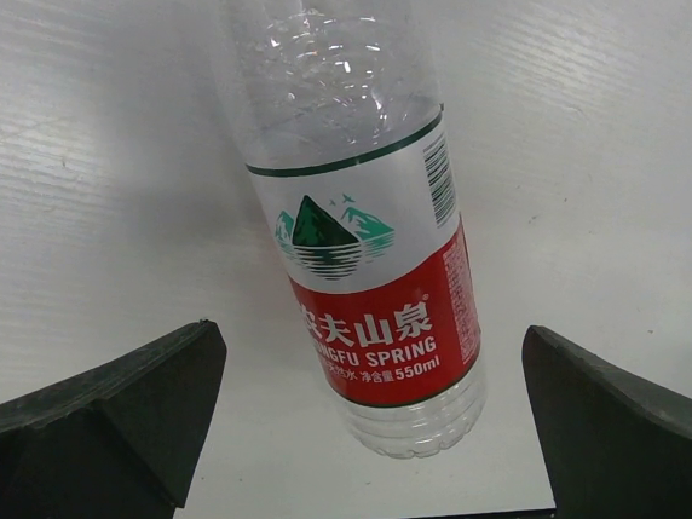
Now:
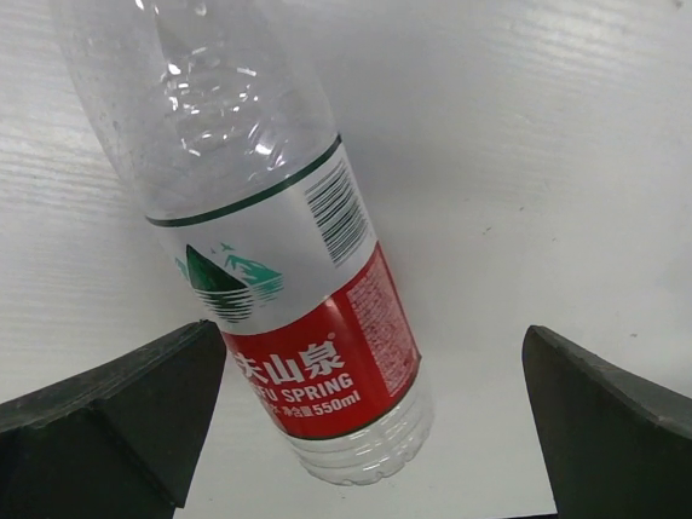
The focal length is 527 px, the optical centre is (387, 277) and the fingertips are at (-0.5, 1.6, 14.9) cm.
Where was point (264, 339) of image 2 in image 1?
[361, 298]
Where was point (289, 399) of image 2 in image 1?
[372, 363]
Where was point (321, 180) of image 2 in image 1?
[433, 143]
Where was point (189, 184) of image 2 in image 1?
[313, 134]
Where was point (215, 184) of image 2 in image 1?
[337, 136]
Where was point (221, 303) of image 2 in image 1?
[325, 259]
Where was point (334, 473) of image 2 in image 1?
[394, 443]
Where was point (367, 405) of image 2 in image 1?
[443, 371]
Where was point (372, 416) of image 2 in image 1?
[443, 384]
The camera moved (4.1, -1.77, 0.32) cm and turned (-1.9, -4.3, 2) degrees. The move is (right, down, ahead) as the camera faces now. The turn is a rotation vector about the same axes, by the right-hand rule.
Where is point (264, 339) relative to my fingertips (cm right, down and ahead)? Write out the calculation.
In image 1: (361, 298)
Lens distortion: small
With the camera's turn undone = (361, 298) rotated by (1.9, 4.3, -2) degrees = (401, 281)
Disparity in x = 401 − 264 = 137 px
Pixels from centre = 401 − 387 = 14 px
Depth = (focal length × move right − pixels from centre × move ahead) ÷ disparity = (527 × 4.1 − 14 × 0.32) ÷ 137 = (2160.7 − 4.48) ÷ 137 = 2156.22 ÷ 137 = 15.7 cm
Right of the camera = (x − centre x) × depth ÷ focal length = (264 − 387) × 15.7 ÷ 527 = -3.7 cm
Down from the camera = (y − centre y) × depth ÷ focal length = (339 − 277) × 15.7 ÷ 527 = 1.8 cm
Offset = (right, down, depth) − fingertips = (-3.7, 1.8, 15.7) − (-0.5, 1.6, 14.9) = (-3.2, 0.2, 0.8) cm
Is that point where the fingertips would close? maybe
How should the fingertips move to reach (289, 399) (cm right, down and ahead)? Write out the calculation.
In image 1: (372, 363)
Lens distortion: small
With the camera's turn undone = (372, 363) rotated by (1.9, 4.3, -2) degrees = (414, 345)
Disparity in x = 414 − 289 = 125 px
Pixels from centre = 414 − 387 = 27 px
Depth = (focal length × move right − pixels from centre × move ahead) ÷ disparity = (527 × 4.1 − 27 × 0.32) ÷ 125 = (2160.7 − 8.64) ÷ 125 = 2152.06 ÷ 125 = 17.2 cm
Right of the camera = (x − centre x) × depth ÷ focal length = (289 − 387) × 17.2 ÷ 527 = -3.2 cm
Down from the camera = (y − centre y) × depth ÷ focal length = (399 − 277) × 17.2 ÷ 527 = 4.0 cm
Offset = (right, down, depth) − fingertips = (-3.2, 4.0, 17.2) − (-0.5, 1.6, 14.9) = (-2.7, 2.4, 2.3) cm
Is that point where the fingertips would close? no
